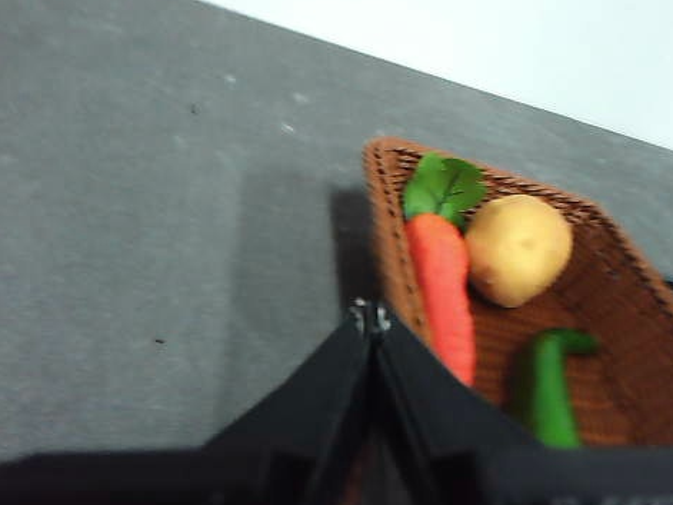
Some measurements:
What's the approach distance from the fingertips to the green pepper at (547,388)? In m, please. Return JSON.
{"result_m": 0.142}
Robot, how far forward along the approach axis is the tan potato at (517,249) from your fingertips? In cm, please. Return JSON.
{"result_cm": 22.3}
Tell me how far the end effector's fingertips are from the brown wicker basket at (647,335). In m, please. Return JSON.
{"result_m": 0.302}
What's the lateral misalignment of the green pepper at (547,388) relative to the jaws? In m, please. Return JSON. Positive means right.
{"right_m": 0.084}
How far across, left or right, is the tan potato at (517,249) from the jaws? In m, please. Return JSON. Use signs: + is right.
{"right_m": 0.084}
